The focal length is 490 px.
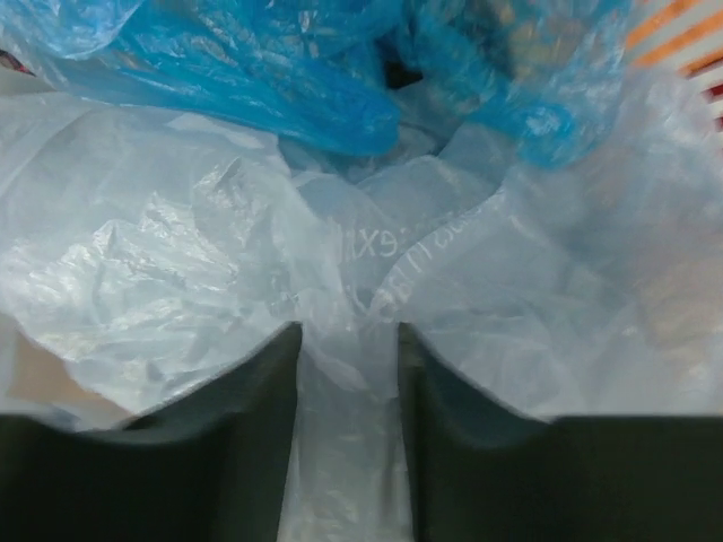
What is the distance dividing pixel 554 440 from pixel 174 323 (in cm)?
14.3

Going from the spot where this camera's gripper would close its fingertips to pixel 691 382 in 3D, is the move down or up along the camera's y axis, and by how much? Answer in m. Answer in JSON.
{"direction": "down", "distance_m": 0.023}

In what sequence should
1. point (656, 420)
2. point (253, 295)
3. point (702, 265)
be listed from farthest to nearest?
point (702, 265) → point (253, 295) → point (656, 420)

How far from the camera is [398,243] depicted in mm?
177

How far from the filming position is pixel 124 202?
16.0 cm

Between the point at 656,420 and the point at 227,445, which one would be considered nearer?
the point at 656,420

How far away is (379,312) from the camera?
0.156 metres

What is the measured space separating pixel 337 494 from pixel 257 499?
1.95 inches

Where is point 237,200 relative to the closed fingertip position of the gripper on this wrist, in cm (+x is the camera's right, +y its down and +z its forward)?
(-3.6, -4.2, 0.9)

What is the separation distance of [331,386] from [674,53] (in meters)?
0.205

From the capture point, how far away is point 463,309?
0.565 feet

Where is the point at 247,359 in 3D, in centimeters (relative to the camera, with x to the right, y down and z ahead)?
(-2.5, 2.0, 10.9)

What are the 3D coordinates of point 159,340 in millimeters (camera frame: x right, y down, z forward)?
(-65, 22, 156)

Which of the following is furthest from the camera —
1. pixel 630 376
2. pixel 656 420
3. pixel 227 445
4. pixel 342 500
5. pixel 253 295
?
pixel 630 376

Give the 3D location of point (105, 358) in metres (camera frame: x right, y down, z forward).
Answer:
(-0.082, 0.028, 0.155)

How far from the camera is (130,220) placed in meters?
0.158

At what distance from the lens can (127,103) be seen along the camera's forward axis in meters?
0.179

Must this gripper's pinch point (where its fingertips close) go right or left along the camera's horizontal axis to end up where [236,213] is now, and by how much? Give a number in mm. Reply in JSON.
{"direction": "left", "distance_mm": 36}

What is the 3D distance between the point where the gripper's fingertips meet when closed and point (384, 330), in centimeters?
1.2

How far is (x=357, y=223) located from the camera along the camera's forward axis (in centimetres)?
17.4

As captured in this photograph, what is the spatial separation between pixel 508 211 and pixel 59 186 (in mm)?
171

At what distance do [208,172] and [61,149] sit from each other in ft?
0.185

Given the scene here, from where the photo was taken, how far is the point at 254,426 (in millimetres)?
88

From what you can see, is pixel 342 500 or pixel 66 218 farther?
pixel 66 218

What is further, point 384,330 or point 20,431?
point 384,330

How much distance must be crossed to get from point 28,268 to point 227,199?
68 mm

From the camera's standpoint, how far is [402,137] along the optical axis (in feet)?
0.940
